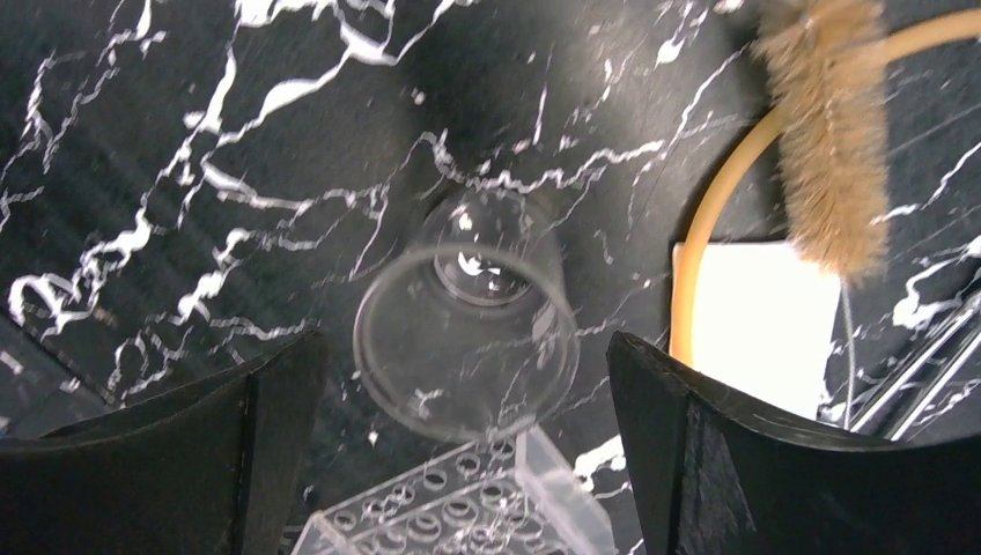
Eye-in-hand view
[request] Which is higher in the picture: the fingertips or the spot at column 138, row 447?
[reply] the fingertips
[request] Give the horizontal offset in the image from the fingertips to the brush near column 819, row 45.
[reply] 9.5 cm right
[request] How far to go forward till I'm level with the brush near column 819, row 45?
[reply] 4.8 cm
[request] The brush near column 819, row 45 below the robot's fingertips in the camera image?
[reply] no
